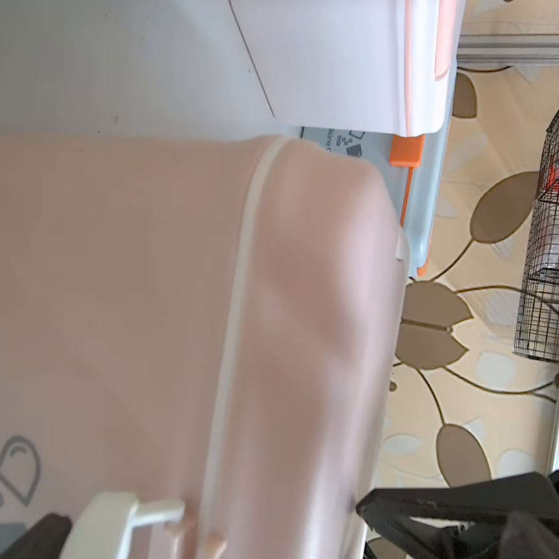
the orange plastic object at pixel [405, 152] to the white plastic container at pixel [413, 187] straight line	0.034 m.
